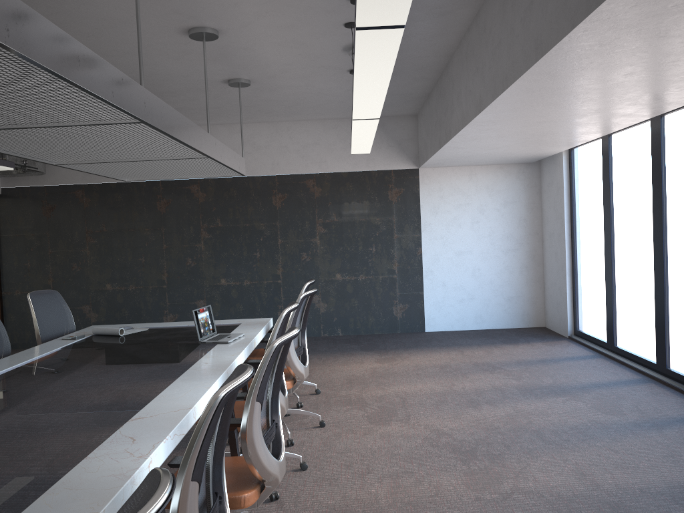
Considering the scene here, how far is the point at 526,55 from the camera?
11.8 ft

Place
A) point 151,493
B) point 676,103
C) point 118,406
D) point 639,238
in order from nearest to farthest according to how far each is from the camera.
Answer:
1. point 151,493
2. point 118,406
3. point 676,103
4. point 639,238

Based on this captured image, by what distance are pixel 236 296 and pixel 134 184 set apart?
2.34 metres

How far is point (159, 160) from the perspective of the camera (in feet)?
17.1

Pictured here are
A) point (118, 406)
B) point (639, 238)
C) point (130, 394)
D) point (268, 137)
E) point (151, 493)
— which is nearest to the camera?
point (151, 493)

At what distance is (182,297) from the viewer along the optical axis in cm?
926

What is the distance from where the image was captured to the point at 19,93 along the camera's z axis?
2.71 metres

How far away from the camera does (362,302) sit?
9.23 m

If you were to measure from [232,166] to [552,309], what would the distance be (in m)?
5.42

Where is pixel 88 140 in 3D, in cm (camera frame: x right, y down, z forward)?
(-173, -79, 404)

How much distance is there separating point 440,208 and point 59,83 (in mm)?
7134

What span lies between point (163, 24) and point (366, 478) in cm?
380

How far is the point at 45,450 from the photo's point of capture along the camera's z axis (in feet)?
8.22

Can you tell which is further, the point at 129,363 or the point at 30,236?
the point at 30,236

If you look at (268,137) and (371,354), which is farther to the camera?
(268,137)

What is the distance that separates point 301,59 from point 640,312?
444 cm

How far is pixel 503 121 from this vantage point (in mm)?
5312

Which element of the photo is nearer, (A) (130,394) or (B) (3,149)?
(A) (130,394)

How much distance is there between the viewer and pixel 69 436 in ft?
8.77

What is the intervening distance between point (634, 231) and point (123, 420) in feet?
18.4

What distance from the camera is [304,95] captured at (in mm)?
7473

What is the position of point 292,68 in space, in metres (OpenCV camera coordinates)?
(-0.52, -1.97, 6.22)

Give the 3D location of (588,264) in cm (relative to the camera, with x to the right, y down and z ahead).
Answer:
(319, 10, 765)
